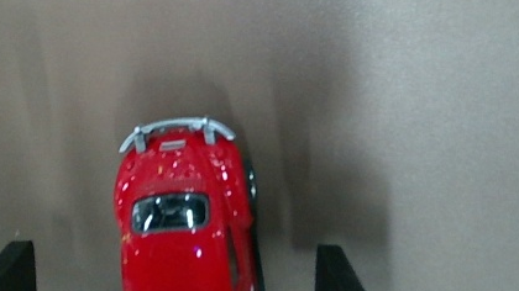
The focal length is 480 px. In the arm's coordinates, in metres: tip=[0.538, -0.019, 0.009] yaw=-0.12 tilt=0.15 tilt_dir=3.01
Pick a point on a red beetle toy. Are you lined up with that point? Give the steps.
Red beetle toy: at (185, 260)
Spot straight below the gripper: (180, 256)
Error right in the image ≈ 0.007 m
Error up in the image ≈ 0.012 m
Image right, in the arm's axes = (cos(yaw), sin(yaw)) = (cos(-0.12), sin(-0.12)) = (0.993, -0.120)
Image up, in the arm's axes = (-sin(yaw), cos(yaw)) = (0.120, 0.993)
Move = error right · image right + error up · image up = 0.007 · (0.993, -0.120) + 0.012 · (0.120, 0.993) = (0.008, 0.011) m
New position = tip + move = (0.538, -0.019) + (0.008, 0.011) = (0.546, -0.008) m
Distance to move = √(0.008² + 0.011²) = 0.014 m
Lined up (within 0.02 m)? 0.014 < 0.02, so yes
